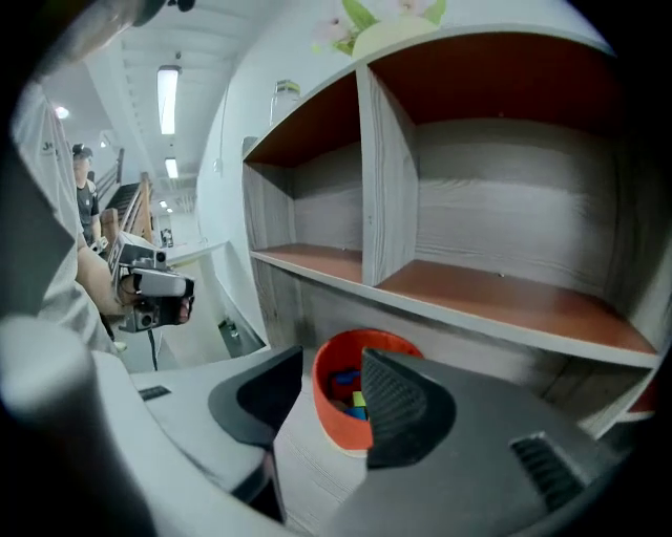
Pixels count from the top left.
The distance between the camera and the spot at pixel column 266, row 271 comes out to 37.6 cm.
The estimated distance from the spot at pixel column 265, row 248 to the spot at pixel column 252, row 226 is 6.0 cm.
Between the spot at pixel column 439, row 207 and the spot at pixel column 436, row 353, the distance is 24.3 cm.
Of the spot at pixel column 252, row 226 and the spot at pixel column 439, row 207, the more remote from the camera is the spot at pixel column 252, row 226.
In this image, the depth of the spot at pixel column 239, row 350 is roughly 99.2 cm.
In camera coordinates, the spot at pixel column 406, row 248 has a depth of 19.0 cm.
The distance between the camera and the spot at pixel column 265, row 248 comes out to 36.2 cm.
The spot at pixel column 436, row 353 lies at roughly 23.0 cm from the camera.
